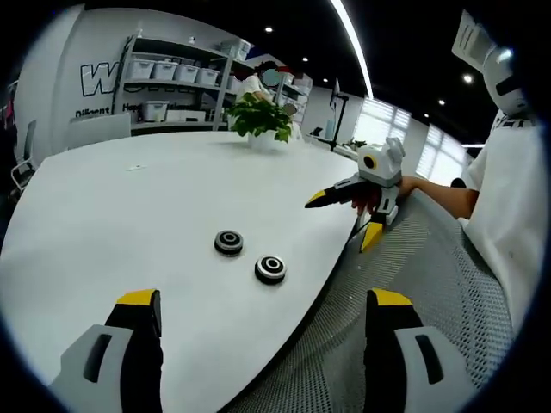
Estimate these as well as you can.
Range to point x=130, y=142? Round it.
67 centimeters
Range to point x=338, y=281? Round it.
29 centimeters
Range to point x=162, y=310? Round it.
15 centimeters
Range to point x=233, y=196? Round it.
43 centimeters
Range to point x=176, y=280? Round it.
19 centimeters
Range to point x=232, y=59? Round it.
191 centimeters
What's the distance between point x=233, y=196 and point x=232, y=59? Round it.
264 centimeters
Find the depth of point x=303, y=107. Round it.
435 centimeters
